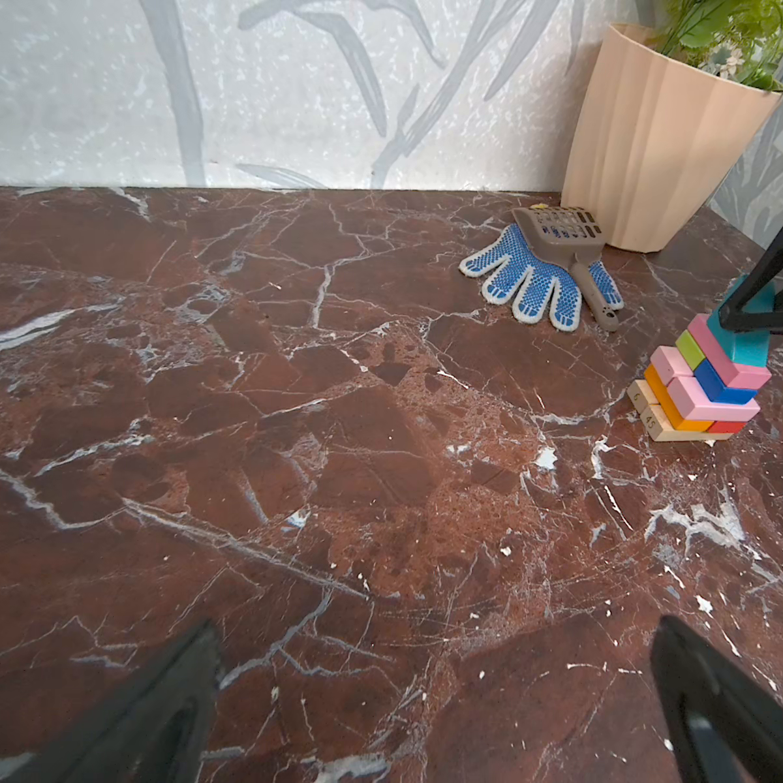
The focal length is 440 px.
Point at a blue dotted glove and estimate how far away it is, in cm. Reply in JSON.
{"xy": [540, 285], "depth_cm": 45.0}
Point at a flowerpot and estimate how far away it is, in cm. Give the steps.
Pixel: (651, 135)
Endpoints: (580, 112), (721, 180)
Size in the image = √((721 - 580)² + (180 - 112)²) = 157 px
True size ≈ 17.3 cm
Distance from the camera = focal length × true size / size in the image = 440 × 17.3 / 157 = 48.5 cm
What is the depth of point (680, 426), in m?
0.340
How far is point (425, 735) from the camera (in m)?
0.200
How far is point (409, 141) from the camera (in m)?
0.540
